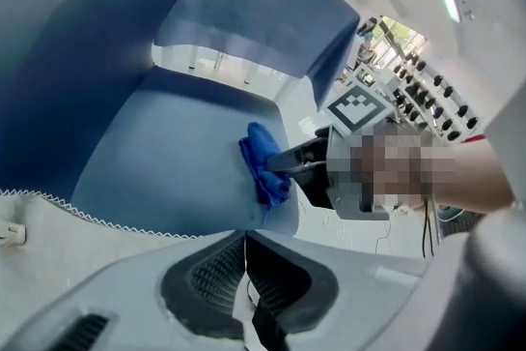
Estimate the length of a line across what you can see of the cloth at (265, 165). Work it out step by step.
Actual size ≈ 15.3 cm
Edge pixels: (251, 123), (279, 204)
Apparent size = √((279 − 251)² + (204 − 123)²) = 86 px
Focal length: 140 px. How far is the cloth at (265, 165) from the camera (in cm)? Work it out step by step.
Distance = focal length × actual size ÷ apparent size = 140 × 15.3 ÷ 86 = 24.9 cm
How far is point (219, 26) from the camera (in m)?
0.345
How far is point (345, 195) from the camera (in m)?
0.144
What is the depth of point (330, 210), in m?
0.854
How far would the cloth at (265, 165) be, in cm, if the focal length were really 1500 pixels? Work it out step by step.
Distance = focal length × actual size ÷ apparent size = 1500 × 15.3 ÷ 86 = 266.9 cm
